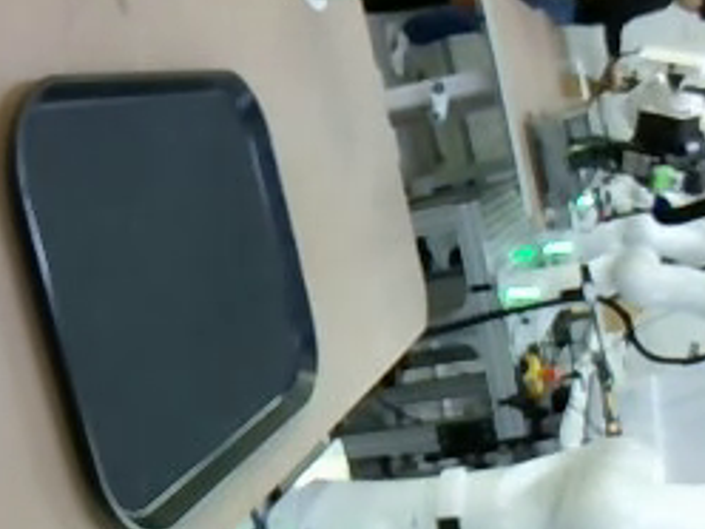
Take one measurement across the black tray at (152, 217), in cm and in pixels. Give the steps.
True size ≈ 26.2 cm
Edge pixels: (119, 76), (217, 486)
Size in the image = √((217 - 119)² + (486 - 76)²) = 422 px
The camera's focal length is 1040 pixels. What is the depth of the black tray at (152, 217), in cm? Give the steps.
Distance from the camera = focal length × true size / size in the image = 1040 × 26.2 / 422 = 64.6 cm
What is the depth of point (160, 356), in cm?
62.9
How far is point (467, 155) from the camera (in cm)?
395.7
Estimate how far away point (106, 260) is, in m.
0.586
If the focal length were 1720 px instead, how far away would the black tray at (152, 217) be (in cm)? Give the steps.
Distance from the camera = focal length × true size / size in the image = 1720 × 26.2 / 422 = 106.8 cm
